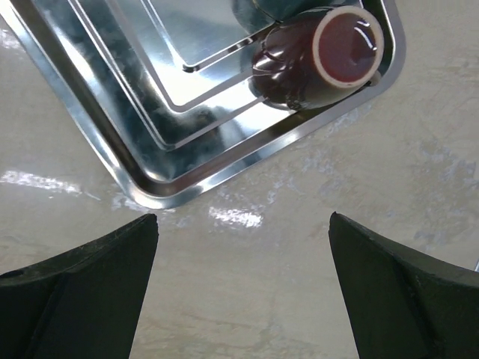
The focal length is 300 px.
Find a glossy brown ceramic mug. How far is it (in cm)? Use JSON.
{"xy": [323, 54], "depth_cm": 15.3}
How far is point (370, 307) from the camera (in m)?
0.099
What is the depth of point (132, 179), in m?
0.227
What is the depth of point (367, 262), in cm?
10.2
